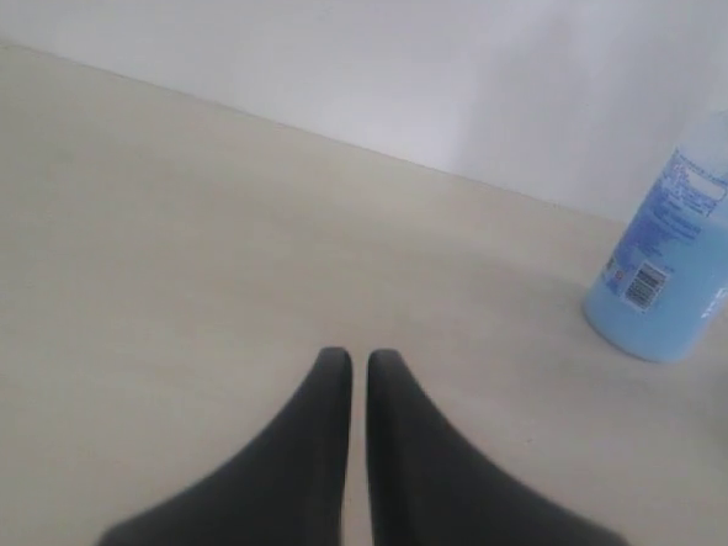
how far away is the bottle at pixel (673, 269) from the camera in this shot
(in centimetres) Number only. 44.6
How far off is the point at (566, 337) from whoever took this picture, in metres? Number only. 0.485
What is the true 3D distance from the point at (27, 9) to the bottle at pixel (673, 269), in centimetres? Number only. 70.0
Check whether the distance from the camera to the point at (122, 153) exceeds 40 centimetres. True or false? true
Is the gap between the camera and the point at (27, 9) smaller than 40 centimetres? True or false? false
